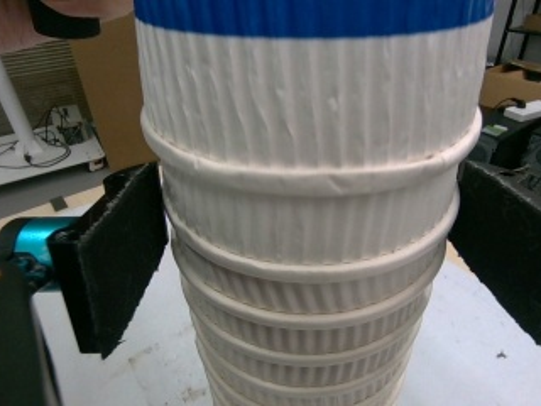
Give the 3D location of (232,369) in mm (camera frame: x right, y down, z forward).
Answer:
(-9, 41, 90)

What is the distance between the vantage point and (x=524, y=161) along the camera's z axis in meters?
1.57

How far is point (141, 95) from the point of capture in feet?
5.87

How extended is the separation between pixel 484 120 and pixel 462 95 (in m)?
1.81

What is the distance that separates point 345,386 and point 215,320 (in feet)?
0.11

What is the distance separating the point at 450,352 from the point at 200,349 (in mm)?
327

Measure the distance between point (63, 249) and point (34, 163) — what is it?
2.06 meters

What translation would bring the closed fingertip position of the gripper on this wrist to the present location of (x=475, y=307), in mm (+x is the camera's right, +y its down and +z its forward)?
(214, 108, 283)

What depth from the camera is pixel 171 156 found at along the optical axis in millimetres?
63

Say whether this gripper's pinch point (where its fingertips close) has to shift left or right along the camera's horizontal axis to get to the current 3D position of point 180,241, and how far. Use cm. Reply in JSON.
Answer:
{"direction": "left", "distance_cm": 3.1}

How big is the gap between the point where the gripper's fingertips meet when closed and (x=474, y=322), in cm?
35.6

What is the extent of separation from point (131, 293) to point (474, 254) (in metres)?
0.09

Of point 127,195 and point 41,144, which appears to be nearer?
point 127,195

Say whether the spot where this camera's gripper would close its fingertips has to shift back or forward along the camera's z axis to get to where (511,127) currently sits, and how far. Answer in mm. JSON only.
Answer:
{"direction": "forward", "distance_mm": 1408}

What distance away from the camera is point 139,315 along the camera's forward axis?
407mm

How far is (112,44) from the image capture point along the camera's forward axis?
161.9cm

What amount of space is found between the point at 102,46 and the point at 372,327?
1839mm

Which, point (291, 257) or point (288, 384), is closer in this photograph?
point (291, 257)

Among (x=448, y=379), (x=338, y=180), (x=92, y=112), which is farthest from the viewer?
(x=92, y=112)

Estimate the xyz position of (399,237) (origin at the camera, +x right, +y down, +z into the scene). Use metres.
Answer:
(0.023, 0.006, 0.065)

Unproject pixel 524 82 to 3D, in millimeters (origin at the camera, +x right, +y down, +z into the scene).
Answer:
(1631, -775, 2298)

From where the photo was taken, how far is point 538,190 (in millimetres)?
1533

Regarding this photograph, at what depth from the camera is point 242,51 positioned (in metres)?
0.05

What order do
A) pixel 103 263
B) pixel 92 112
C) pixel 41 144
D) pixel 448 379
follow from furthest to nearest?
pixel 41 144 > pixel 92 112 > pixel 448 379 > pixel 103 263

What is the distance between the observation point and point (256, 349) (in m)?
0.08

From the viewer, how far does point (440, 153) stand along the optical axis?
5.9cm
